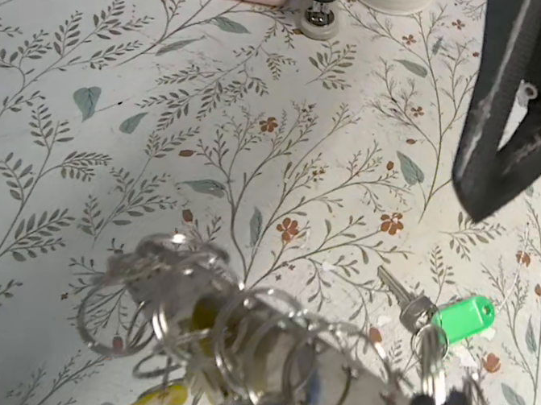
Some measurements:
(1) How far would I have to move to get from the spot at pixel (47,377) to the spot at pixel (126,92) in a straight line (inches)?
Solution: 7.9 in.
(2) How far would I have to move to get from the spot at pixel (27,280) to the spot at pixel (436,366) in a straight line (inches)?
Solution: 10.1 in.
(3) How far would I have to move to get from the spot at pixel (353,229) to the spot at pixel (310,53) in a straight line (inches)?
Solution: 6.8 in.
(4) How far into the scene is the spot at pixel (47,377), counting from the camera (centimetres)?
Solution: 37.0 cm.
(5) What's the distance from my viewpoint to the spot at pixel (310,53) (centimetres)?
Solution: 49.6 cm.
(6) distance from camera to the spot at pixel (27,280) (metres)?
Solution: 0.400 m.
